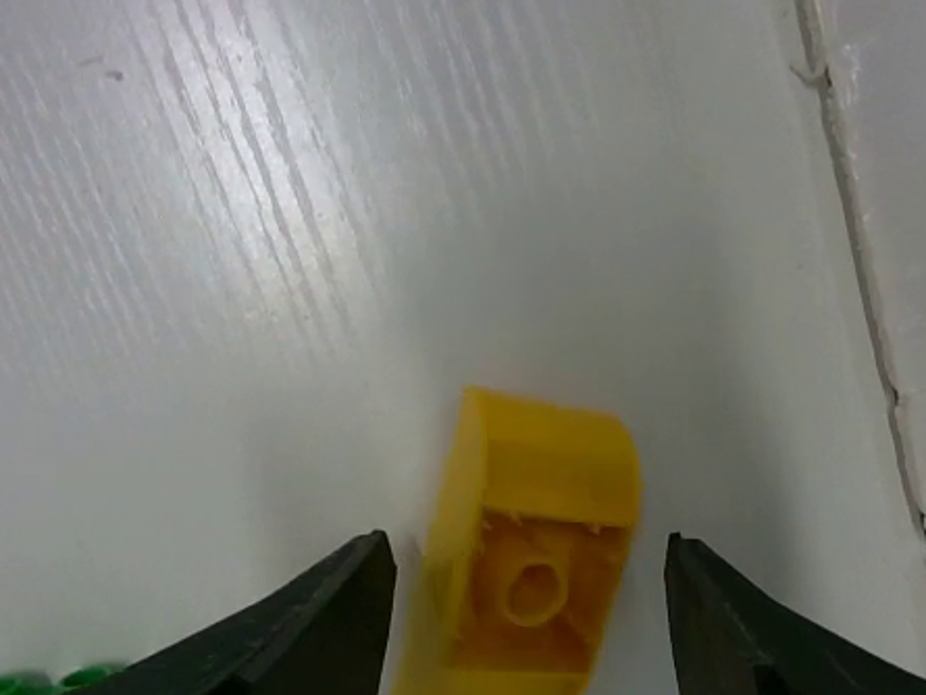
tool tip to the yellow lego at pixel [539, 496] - 1.4 cm
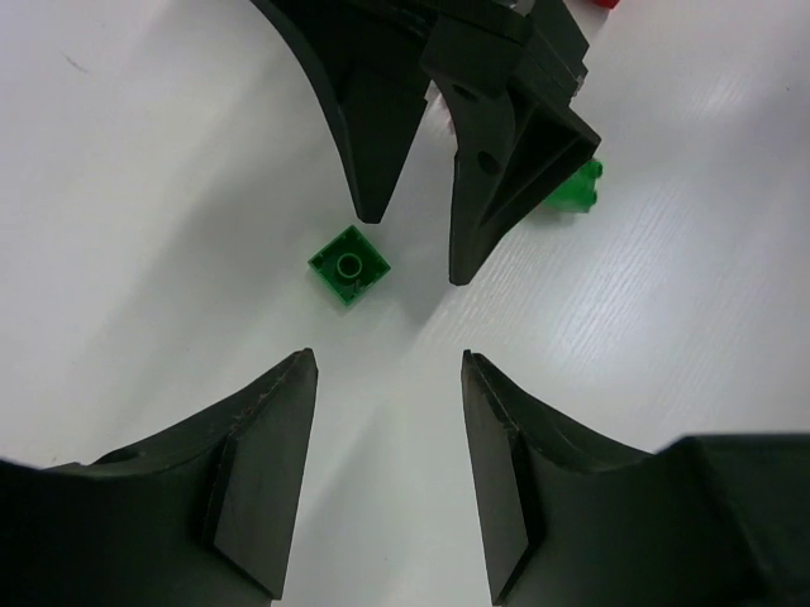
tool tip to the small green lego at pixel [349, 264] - 12.9 cm
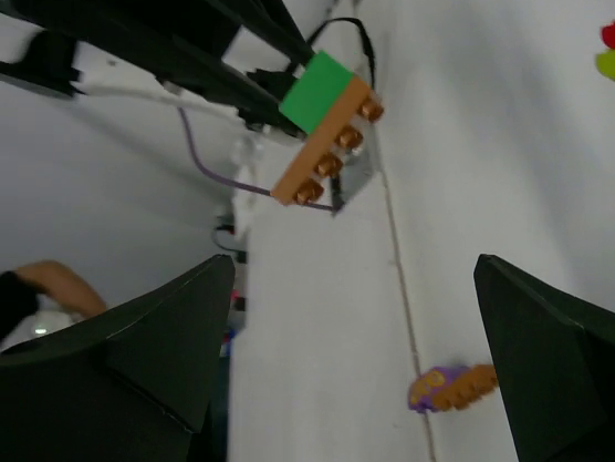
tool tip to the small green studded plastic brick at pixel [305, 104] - 7.6 cm
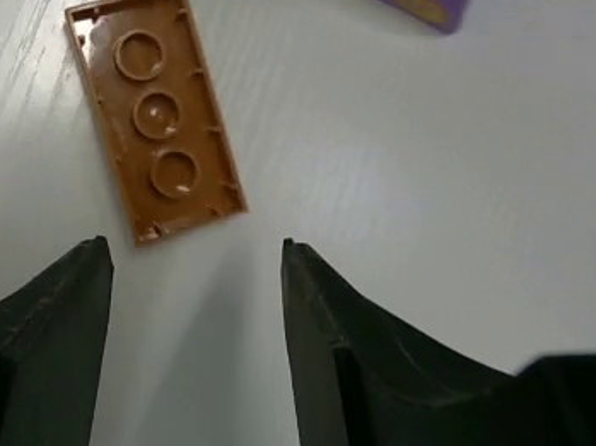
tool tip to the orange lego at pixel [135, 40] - 6.2 cm
